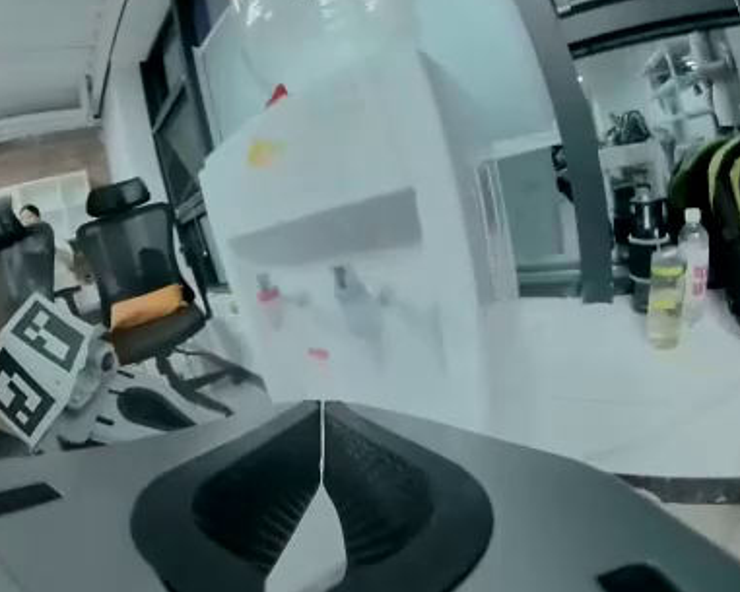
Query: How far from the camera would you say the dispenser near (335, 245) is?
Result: It's about 26.4 cm away.
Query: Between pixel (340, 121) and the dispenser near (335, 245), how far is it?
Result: My estimate is 11.1 cm.
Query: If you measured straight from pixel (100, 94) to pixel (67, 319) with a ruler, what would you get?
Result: Roughly 351.4 cm.
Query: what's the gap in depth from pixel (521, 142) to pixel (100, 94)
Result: 107.6 cm, approximately.
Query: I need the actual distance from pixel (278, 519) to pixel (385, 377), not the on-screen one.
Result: Looks like 23.3 cm.
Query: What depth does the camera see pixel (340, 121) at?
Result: Roughly 18.8 cm from the viewpoint.
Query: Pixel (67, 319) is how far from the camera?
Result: It's 16.9 cm away.
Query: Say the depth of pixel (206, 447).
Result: It's roughly 7.0 cm from the lens.
